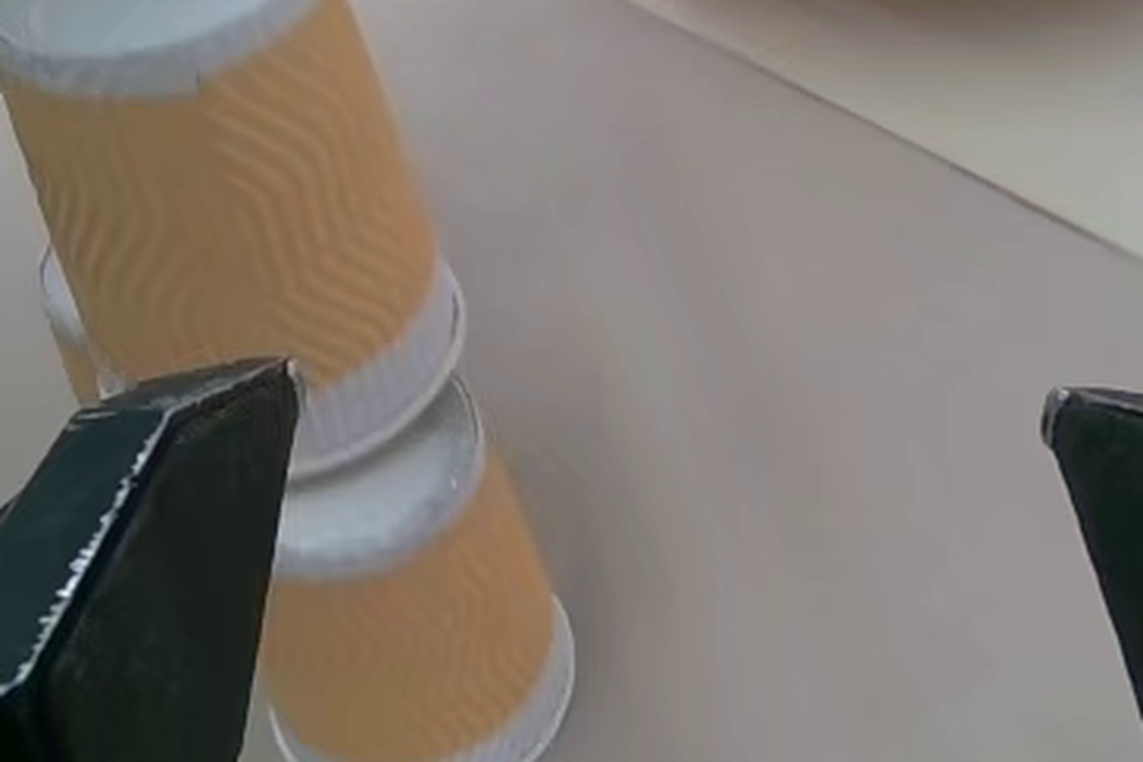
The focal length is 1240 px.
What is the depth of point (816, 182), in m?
0.393
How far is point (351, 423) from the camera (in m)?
0.202
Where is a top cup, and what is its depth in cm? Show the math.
Pixel: (229, 157)
Opposite edges: (51, 233), (388, 109)
Apparent span = √((388 − 51)² + (233 − 109)²) = 359 px
Physical span ≈ 5.3 cm
Depth = focal length × physical span ÷ apparent span = 1240 × 5.3 ÷ 359 = 18.3 cm
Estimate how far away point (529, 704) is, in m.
0.258
